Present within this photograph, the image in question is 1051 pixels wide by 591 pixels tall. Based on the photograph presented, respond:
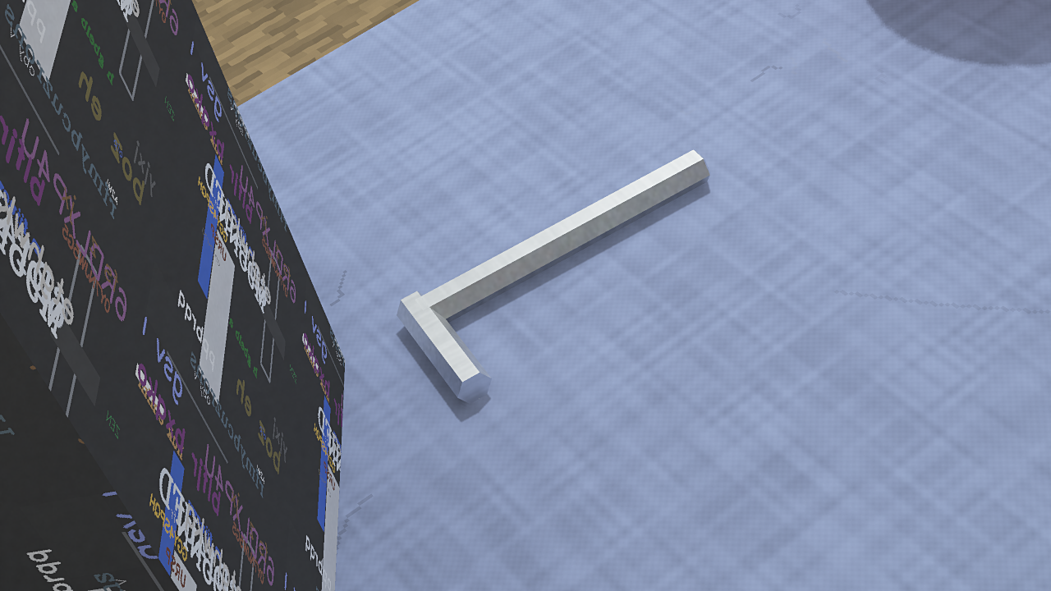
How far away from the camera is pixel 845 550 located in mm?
243

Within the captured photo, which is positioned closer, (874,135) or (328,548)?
(328,548)

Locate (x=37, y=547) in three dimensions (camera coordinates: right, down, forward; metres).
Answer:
(-0.056, 0.029, 0.178)

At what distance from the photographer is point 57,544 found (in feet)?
0.585

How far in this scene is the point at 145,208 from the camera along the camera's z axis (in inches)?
7.77

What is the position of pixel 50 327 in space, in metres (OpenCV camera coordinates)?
(-0.049, 0.003, 0.162)

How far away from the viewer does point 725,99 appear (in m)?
0.323

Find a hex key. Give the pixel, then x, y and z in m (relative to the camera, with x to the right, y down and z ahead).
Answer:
[530,263], at (0.001, -0.006, 0.295)

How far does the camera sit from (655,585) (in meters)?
0.245

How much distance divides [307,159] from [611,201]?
75 mm

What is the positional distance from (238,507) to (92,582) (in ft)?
0.106

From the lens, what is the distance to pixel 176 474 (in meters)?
0.192

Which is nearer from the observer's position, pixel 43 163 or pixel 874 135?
pixel 43 163

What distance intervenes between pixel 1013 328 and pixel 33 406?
171 millimetres

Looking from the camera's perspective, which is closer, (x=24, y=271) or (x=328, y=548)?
(x=24, y=271)

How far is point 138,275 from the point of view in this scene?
0.625 feet

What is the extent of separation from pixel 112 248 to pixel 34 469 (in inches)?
1.15

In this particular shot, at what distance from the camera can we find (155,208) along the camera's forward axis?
0.660 ft
